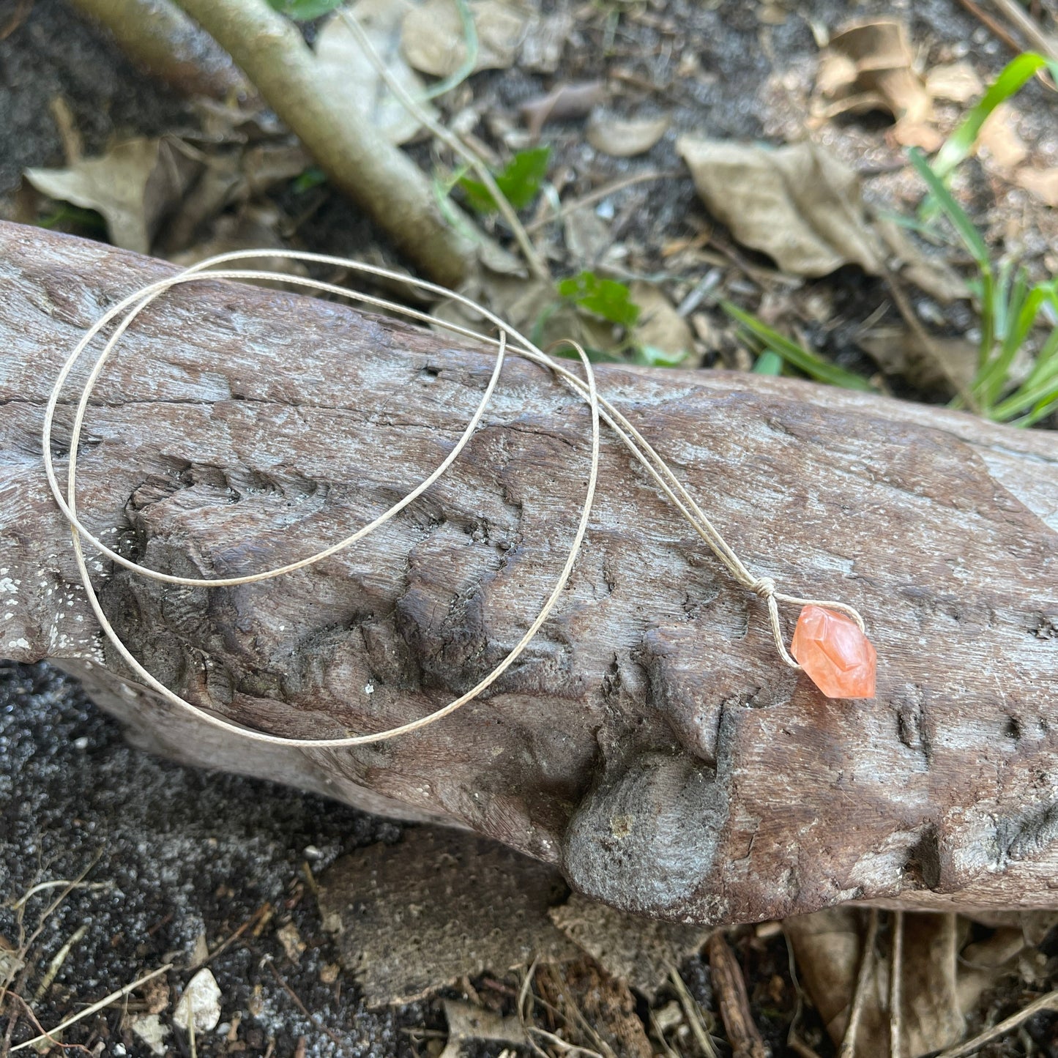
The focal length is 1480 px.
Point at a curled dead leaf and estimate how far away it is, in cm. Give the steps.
Position in the image: (786, 202)
Opposite edges: (676, 145), (881, 255)
Apparent span = sqrt((881 - 676)^2 + (255 - 145)^2) = 233 px
True span ≈ 6.1 cm
Depth = focal length * true span / apparent span = 1480 * 6.1 / 233 = 38.7 cm
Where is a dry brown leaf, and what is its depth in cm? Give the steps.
Position in the image: (438, 911)
Opposite edges: (323, 919), (565, 894)
Apparent span = sqrt((565 - 323)^2 + (919 - 894)^2) = 243 px
True span ≈ 4.8 cm
Depth = focal length * true span / apparent span = 1480 * 4.8 / 243 = 29.2 cm
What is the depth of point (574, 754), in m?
0.261
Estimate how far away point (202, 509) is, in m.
0.261
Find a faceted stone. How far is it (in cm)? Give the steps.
Position in the image: (834, 653)
Opposite edges: (801, 611), (869, 697)
Apparent span = sqrt((869 - 801)^2 + (697 - 611)^2) = 110 px
True span ≈ 1.9 cm
Depth = focal length * true span / apparent span = 1480 * 1.9 / 110 = 25.6 cm
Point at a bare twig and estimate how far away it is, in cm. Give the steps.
Position in the image: (601, 196)
Opposite edges: (526, 226), (675, 169)
Apparent span = sqrt((675 - 526)^2 + (226 - 169)^2) = 160 px
True span ≈ 4.3 cm
Depth = focal length * true span / apparent span = 1480 * 4.3 / 160 = 39.8 cm
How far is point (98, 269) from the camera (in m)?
0.274
